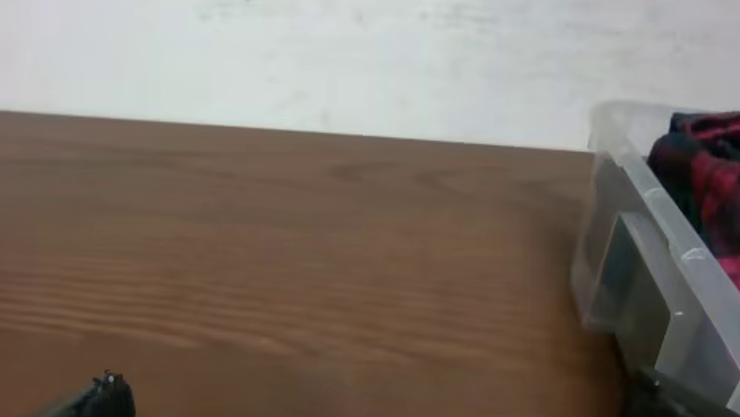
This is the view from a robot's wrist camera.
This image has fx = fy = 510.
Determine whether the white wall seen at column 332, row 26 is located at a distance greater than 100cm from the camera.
no
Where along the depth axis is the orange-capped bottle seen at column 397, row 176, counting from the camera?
orange-capped bottle not found
